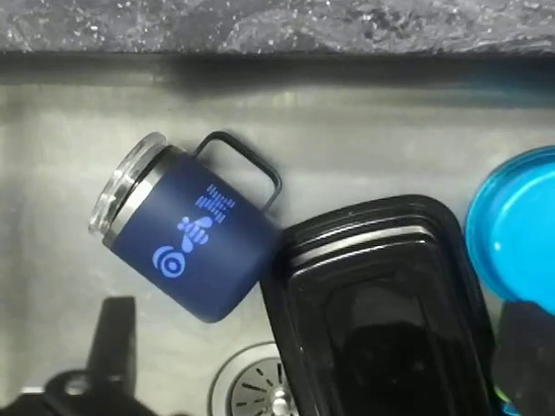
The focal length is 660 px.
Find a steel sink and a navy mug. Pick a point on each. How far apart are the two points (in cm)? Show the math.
Steel sink: at (25, 302), depth ≈ 55.7 cm
Navy mug: at (197, 248), depth ≈ 43.5 cm
Gap in the image plane ≈ 15.1 cm
Depth gap = 55.7 - 43.5 = 12.2 cm
Straight-line distance = √(gap in the image plane² + depth gap²) = √(15.1² + 12.2²) = 19.4 cm
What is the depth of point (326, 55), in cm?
34.4
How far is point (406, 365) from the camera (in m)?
0.467
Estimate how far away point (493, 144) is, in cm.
47.1
